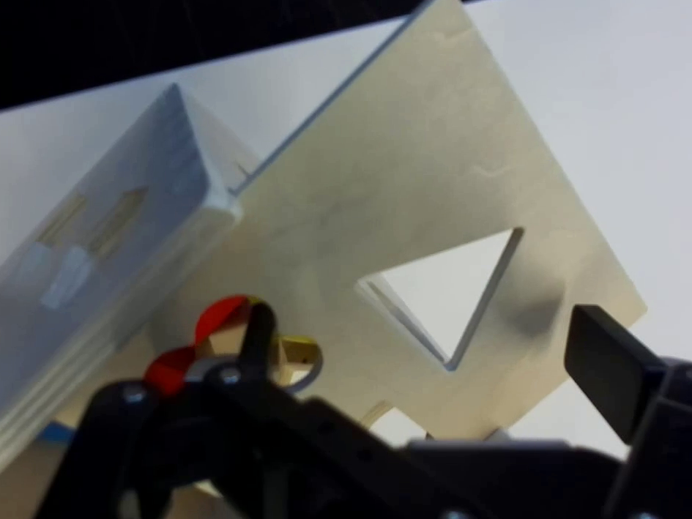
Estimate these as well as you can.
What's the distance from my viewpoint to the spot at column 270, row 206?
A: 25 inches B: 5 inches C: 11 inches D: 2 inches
B
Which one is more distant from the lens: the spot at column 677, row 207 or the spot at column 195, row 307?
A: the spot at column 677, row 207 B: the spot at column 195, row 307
A
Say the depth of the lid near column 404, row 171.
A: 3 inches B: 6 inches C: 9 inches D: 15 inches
B
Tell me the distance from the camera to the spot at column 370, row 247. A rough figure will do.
6 inches
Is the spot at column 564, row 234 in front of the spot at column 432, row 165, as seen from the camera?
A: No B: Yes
A
